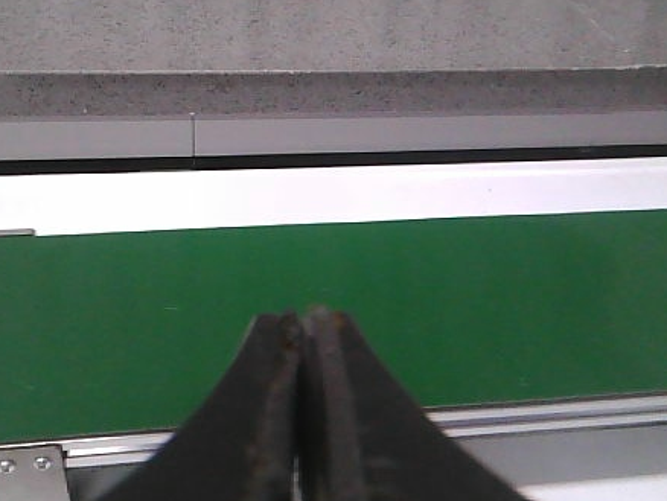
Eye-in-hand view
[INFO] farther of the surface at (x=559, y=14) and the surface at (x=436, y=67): the surface at (x=559, y=14)
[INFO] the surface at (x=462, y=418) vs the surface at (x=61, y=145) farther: the surface at (x=61, y=145)
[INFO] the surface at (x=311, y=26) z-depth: 65.6 cm
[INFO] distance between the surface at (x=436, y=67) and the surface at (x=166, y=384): 35.7 cm
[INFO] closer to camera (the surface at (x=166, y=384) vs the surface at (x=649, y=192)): the surface at (x=166, y=384)
